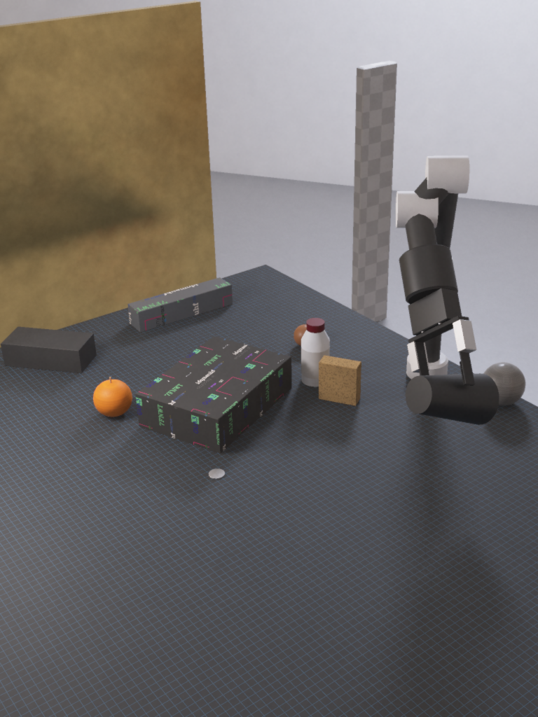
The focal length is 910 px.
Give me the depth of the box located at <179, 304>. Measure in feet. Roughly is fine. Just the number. 6
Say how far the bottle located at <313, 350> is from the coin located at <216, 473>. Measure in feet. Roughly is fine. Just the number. 1
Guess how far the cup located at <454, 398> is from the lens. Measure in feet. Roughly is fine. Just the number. 4
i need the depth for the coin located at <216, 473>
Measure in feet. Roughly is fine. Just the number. 4
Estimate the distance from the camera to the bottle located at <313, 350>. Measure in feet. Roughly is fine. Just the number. 5
